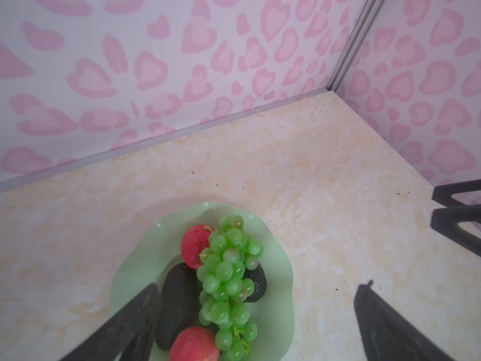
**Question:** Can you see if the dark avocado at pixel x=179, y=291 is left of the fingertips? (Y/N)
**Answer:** Y.

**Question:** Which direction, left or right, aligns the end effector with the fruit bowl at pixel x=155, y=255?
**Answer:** Measured against the claw, the fruit bowl at pixel x=155, y=255 lies left.

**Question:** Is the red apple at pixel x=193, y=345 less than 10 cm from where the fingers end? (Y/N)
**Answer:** N.

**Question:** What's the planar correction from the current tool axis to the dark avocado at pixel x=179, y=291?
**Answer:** Aligning the claw with the dark avocado at pixel x=179, y=291 in the gripper's frame takes 0.097 m to the left and 0.150 m down.

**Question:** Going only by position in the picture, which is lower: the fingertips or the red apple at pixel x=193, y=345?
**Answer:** The red apple at pixel x=193, y=345 is lower in the picture.

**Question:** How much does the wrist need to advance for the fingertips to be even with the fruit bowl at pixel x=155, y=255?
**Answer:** Ignoring sideways offset, the fruit bowl at pixel x=155, y=255 is ahead of the fingertips along the approach axis by 0.149 m.

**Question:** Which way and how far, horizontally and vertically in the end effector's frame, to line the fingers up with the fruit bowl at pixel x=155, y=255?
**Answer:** To center the fruit bowl at pixel x=155, y=255 on the tool axis, the gripper moves 0.138 m to the left and 0.126 m down.

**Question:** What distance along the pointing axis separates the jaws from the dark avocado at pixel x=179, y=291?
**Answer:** Only counting the approach direction, the dark avocado at pixel x=179, y=291 is forward of the fingertip plane by 0.113 m.

